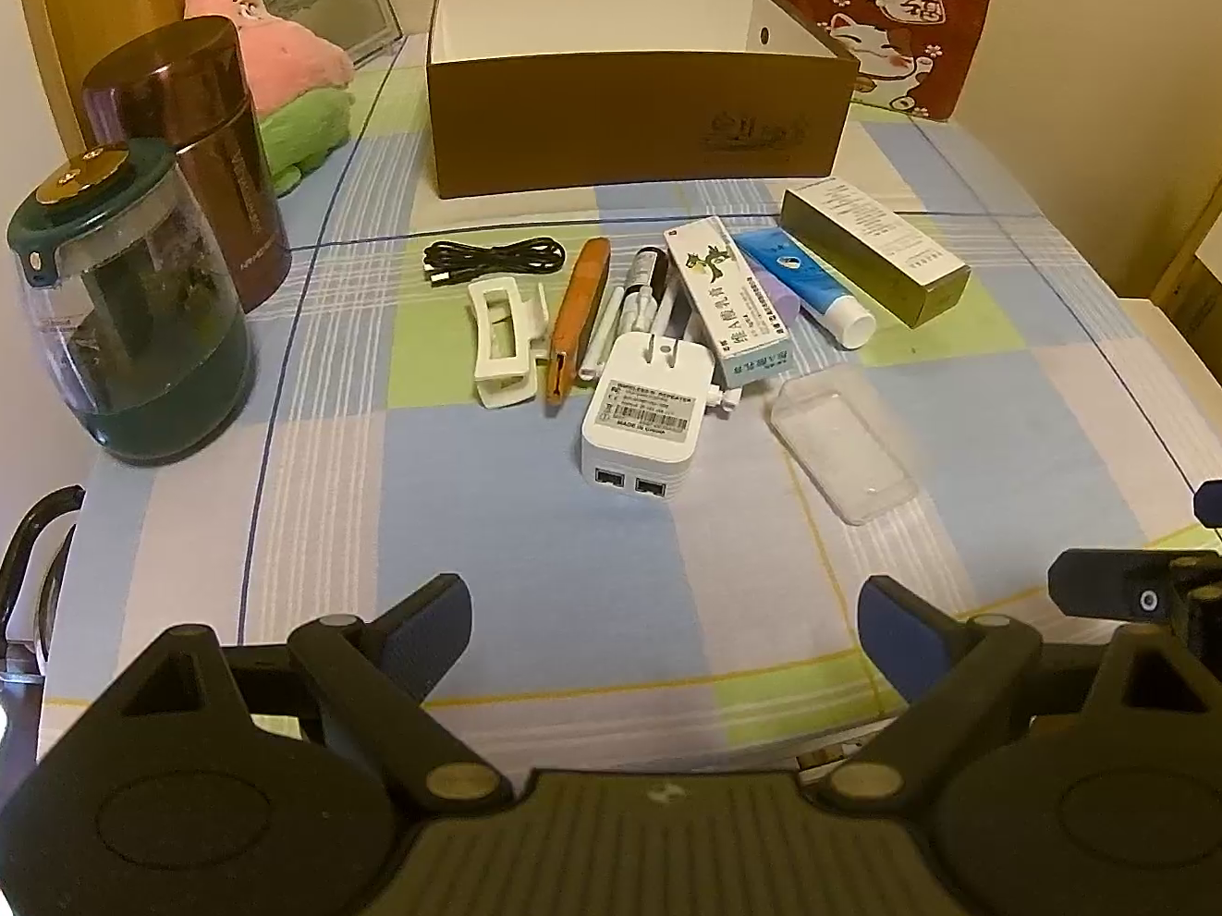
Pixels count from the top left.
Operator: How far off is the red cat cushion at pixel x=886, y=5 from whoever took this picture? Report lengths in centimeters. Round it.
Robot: 61 centimeters from the camera.
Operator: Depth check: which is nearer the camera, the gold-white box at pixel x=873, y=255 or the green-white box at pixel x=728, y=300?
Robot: That's the green-white box.
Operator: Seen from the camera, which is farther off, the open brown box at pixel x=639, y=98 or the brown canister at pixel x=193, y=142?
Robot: My answer is the open brown box.
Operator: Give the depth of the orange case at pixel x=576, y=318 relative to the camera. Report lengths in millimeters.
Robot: Somewhere near 385 millimeters.
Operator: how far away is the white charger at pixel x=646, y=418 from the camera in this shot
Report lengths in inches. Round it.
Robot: 14 inches from the camera.
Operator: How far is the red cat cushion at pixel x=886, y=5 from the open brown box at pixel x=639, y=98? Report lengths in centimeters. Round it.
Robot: roughly 35 centimeters
